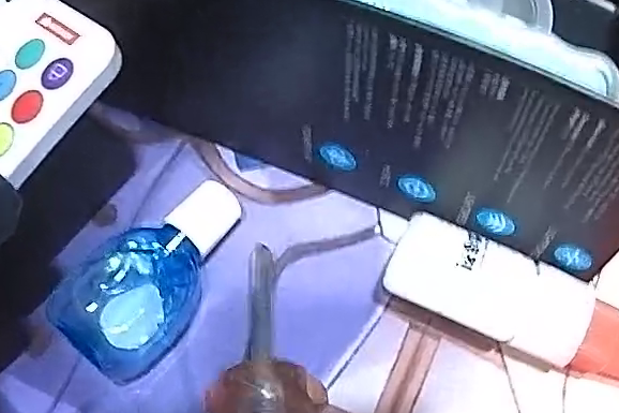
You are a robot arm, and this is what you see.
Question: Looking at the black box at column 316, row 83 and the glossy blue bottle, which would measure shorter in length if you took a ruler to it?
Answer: The glossy blue bottle

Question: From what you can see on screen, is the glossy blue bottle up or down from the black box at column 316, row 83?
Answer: Down

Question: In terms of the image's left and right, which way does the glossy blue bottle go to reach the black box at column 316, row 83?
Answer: Right

